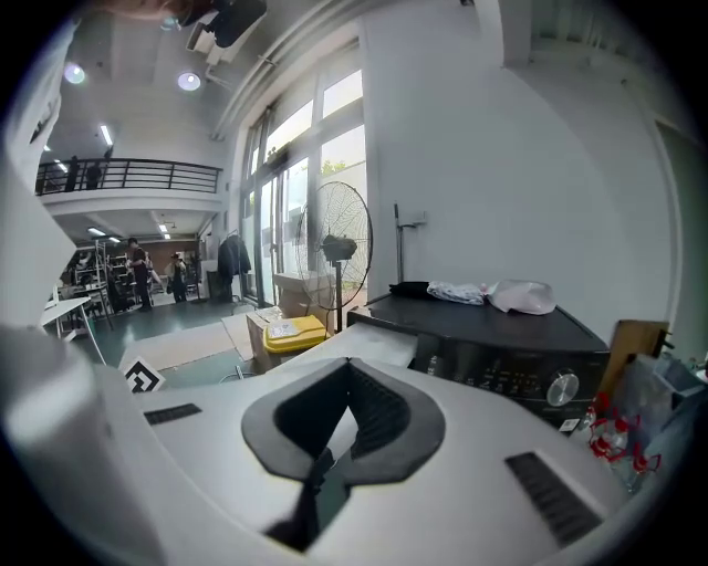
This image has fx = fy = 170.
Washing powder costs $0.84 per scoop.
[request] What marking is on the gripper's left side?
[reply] There is a black-and-white square marker with a geometric pattern.
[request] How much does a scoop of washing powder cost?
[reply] A scoop of washing powder costs $0.84.
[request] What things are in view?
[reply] A large fan, a black appliance with a knob, cardboard boxes, a yellow-lidded container, tall windows, a balcony railing and a few people are in view.
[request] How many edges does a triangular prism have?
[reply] Nine edges
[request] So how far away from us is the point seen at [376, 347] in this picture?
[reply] 34 cm.
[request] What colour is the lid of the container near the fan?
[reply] Yellow
